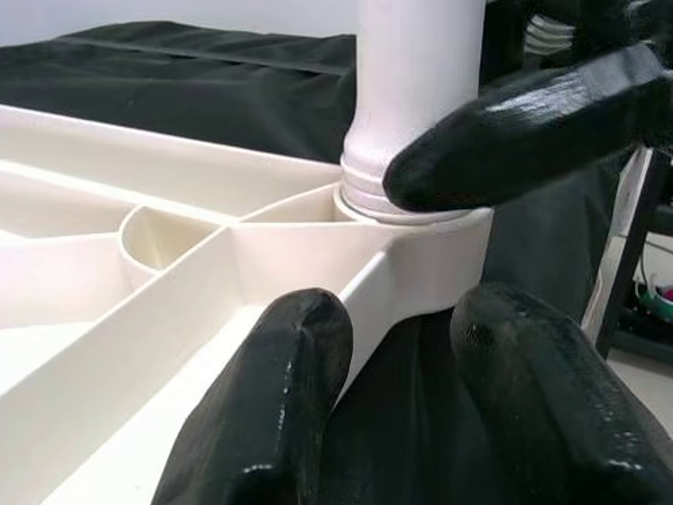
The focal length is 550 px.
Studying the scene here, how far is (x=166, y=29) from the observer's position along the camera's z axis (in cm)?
57.6

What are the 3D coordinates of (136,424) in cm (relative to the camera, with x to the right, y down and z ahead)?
(-4.9, 4.3, 13.5)

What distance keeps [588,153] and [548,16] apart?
62 mm

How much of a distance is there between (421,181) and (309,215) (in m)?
0.063

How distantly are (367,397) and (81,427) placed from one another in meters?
0.072

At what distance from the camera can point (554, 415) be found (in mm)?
60

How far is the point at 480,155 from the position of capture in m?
0.120

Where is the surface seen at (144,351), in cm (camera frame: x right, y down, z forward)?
(-5.0, 2.6, 14.4)

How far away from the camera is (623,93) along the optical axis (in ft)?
0.377

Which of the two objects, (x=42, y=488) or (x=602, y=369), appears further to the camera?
(x=42, y=488)

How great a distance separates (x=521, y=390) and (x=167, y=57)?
0.477 m

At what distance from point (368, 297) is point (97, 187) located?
0.132 meters

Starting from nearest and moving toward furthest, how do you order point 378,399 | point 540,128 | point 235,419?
point 235,419, point 540,128, point 378,399

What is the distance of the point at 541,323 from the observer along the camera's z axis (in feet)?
0.243

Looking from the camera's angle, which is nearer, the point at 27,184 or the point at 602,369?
the point at 602,369

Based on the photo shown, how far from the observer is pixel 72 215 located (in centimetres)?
21.9

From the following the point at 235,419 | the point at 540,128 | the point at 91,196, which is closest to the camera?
the point at 235,419

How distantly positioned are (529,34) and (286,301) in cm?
12.8

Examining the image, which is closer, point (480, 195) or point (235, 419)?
point (235, 419)

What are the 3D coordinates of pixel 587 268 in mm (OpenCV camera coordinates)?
(114, 7, 243)

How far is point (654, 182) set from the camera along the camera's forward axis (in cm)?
81.2

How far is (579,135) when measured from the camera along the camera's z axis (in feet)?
0.382

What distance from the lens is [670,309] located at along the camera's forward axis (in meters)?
0.880
